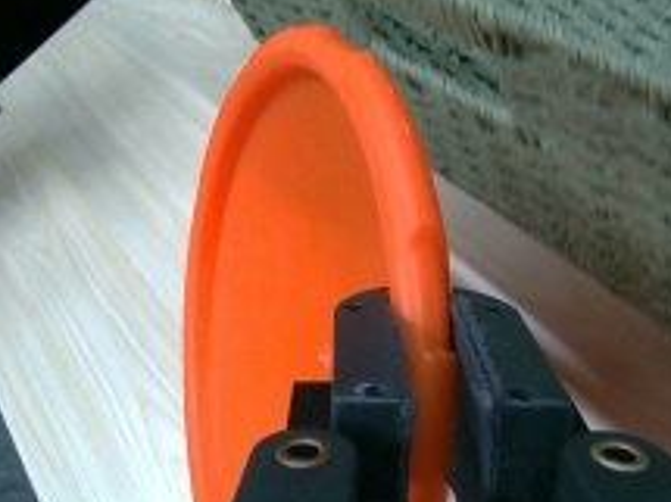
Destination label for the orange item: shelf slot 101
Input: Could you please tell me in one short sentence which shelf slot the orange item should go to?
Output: The orange item should go to shelf slot 101.
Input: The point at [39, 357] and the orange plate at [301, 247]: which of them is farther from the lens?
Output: point at [39, 357]
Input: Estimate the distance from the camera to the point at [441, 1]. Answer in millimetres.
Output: 205
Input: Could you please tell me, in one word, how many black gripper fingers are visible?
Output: Two
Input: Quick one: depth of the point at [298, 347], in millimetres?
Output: 212
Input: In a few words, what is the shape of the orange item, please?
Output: Round and shallow, with a raised rim
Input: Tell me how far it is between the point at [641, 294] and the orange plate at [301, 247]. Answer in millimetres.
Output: 123
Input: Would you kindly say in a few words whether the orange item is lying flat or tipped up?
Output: Tipped up on its side
